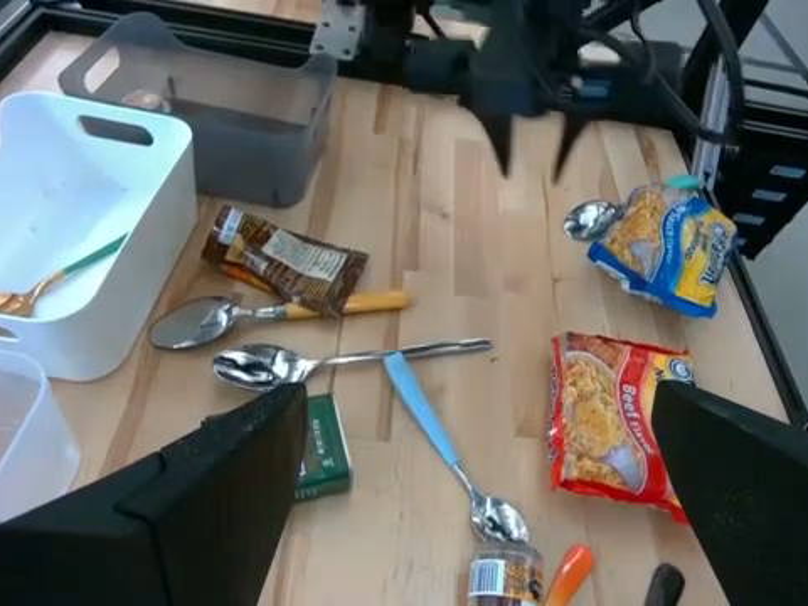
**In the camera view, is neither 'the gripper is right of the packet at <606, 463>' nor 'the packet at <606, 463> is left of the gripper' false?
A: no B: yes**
A

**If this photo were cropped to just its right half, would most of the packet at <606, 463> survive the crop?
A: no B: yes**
B

